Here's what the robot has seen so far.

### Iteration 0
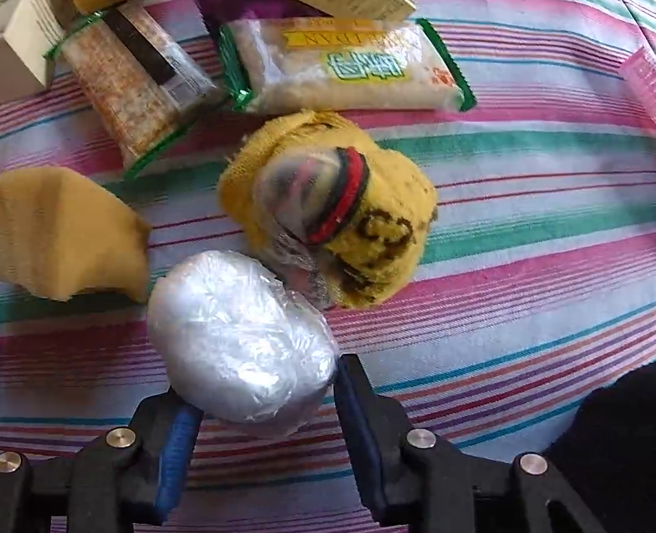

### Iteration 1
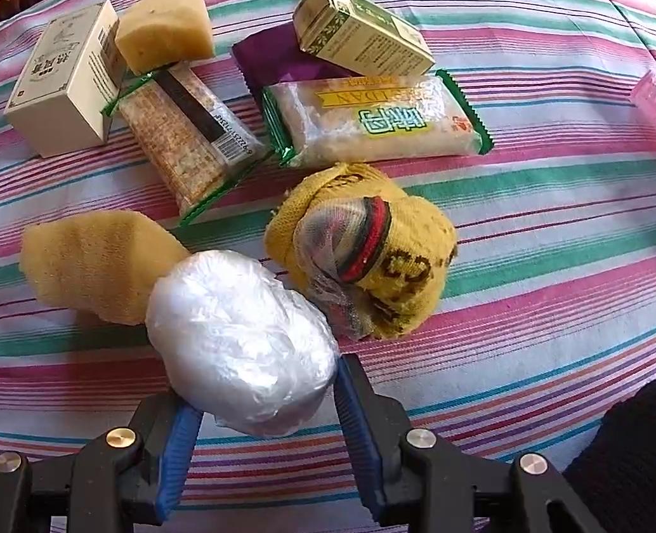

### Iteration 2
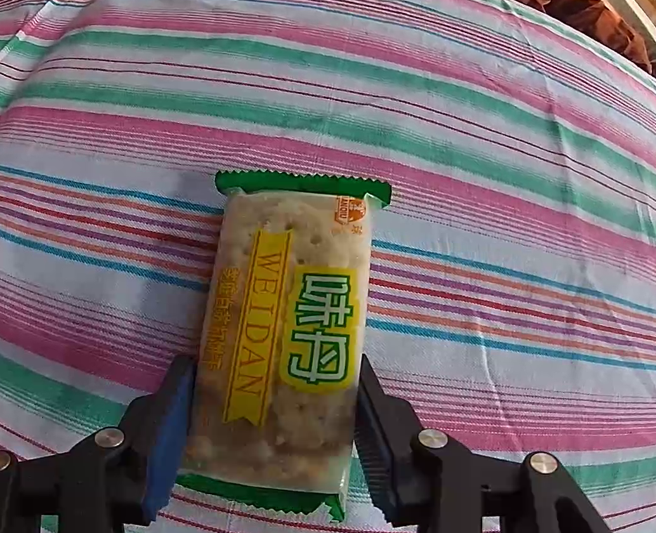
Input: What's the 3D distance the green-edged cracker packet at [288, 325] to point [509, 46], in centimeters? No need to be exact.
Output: 24
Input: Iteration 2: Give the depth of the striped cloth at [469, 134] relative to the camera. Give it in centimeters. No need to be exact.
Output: 17
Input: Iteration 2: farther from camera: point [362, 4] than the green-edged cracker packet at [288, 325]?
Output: yes
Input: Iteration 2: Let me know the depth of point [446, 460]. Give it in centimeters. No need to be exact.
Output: 7
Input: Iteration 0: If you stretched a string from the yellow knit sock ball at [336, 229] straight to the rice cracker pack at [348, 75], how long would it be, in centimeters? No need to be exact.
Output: 7
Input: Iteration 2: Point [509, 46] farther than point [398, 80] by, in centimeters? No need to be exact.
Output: 3
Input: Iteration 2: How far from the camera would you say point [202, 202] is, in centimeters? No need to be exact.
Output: 14
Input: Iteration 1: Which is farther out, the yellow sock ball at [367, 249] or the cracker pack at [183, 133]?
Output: cracker pack
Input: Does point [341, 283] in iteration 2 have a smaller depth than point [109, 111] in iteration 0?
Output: yes
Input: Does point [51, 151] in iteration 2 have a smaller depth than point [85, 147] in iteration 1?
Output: yes
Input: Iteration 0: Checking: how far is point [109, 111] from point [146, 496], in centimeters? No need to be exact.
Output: 15
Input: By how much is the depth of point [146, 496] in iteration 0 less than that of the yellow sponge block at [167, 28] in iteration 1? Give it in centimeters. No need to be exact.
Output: 12
